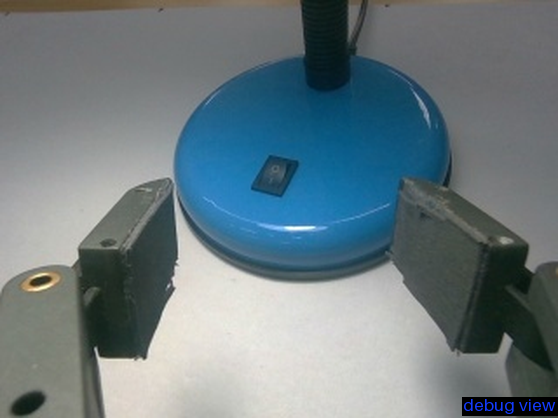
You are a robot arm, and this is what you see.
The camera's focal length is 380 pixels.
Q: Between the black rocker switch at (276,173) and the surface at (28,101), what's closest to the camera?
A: Between the black rocker switch at (276,173) and the surface at (28,101), the lens is nearest to the black rocker switch at (276,173).
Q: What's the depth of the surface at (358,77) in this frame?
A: The depth of the surface at (358,77) is 21.1 centimeters.
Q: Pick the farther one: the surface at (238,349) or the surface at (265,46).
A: Comparing the surface at (265,46) and the surface at (238,349), the more distant object is the surface at (265,46).
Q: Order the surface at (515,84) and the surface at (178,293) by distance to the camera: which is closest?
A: Comparing how far the surface at (515,84) and the surface at (178,293) are from the camera, the nearer is the surface at (178,293).
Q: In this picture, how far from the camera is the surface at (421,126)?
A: The z-distance from the camera to the surface at (421,126) is 18.5 centimeters.
